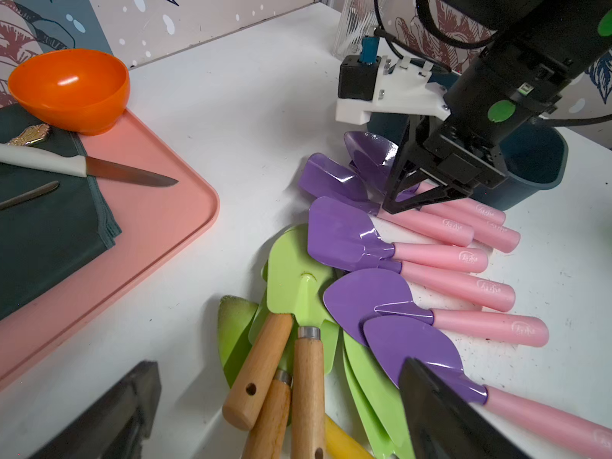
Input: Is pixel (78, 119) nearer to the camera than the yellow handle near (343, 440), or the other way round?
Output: yellow handle near (343, 440)
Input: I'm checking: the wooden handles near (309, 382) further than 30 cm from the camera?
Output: No
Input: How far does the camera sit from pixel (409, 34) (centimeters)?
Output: 65.9
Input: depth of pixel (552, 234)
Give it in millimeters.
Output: 377
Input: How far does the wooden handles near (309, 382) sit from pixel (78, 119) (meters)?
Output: 0.324
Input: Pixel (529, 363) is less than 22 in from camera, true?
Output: Yes
